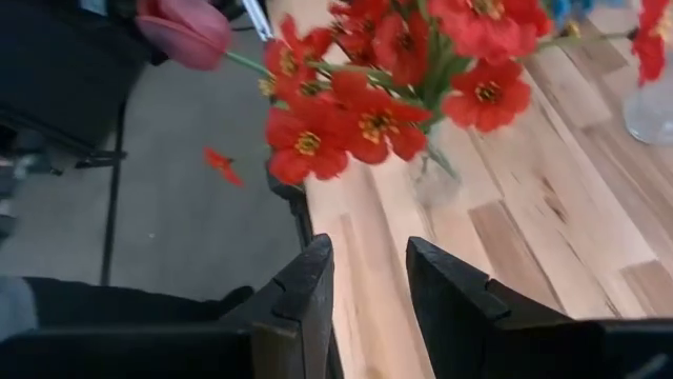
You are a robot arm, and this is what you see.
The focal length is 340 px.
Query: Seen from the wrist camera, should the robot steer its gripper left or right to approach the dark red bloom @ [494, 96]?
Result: right
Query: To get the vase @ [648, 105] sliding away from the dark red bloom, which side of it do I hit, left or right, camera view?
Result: left
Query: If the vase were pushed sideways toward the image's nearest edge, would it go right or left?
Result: right
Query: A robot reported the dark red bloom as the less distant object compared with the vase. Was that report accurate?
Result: yes
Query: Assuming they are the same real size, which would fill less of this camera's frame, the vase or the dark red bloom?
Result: the vase
